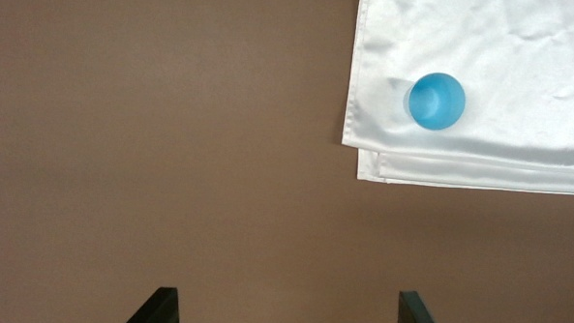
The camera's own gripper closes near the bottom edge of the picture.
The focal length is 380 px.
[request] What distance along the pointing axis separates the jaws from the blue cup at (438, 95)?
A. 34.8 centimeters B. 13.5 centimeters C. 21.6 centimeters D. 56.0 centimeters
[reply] A.
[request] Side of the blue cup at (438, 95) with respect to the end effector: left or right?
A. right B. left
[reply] A.
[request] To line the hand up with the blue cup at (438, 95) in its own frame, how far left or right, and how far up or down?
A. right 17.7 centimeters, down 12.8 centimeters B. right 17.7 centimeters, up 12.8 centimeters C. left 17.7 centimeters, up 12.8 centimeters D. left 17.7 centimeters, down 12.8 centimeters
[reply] B.
